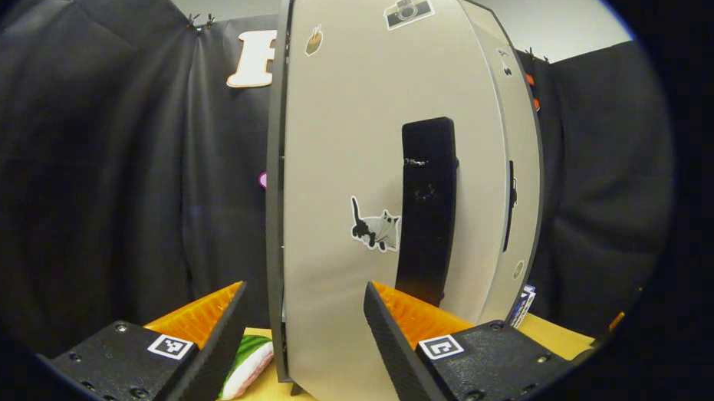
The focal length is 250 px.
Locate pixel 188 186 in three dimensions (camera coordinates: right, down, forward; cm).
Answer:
(-56.3, -4.3, 68.3)

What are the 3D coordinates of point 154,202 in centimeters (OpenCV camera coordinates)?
(-58.8, 2.3, 54.2)

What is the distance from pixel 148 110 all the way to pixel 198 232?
1.619ft

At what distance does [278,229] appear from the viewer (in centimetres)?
30.8

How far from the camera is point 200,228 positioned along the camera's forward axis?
709 mm

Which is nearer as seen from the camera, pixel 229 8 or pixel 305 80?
pixel 305 80

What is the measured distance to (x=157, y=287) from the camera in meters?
0.53

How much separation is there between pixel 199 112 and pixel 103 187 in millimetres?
463

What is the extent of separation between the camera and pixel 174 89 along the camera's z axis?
564 millimetres

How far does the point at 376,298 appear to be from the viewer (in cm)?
12.7

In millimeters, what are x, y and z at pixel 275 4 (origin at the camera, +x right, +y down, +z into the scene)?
(-284, -922, 657)

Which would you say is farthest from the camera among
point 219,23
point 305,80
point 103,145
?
point 219,23

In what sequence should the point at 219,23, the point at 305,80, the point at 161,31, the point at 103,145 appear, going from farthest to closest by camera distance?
the point at 219,23, the point at 161,31, the point at 103,145, the point at 305,80

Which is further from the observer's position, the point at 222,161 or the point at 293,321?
the point at 222,161

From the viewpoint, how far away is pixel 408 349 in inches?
2.95

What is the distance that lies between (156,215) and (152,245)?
110 millimetres

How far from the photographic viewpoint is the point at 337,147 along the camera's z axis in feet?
0.83

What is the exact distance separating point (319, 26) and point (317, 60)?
6.9 cm

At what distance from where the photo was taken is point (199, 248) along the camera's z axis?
71.5 cm

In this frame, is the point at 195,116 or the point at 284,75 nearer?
the point at 284,75

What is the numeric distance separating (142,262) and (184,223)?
0.25 m

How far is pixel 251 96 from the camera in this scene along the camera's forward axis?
0.69m

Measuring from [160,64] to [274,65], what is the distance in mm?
571
